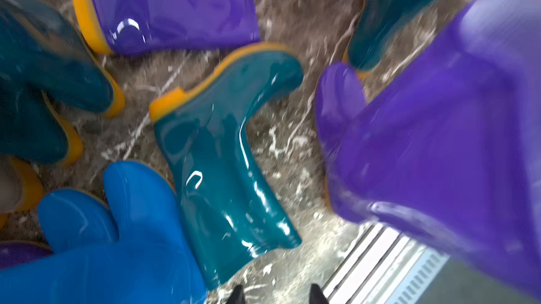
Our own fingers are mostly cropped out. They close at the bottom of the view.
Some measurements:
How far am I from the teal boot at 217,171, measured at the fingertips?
24 cm
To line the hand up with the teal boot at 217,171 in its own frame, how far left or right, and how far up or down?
9 cm left, then 5 cm down
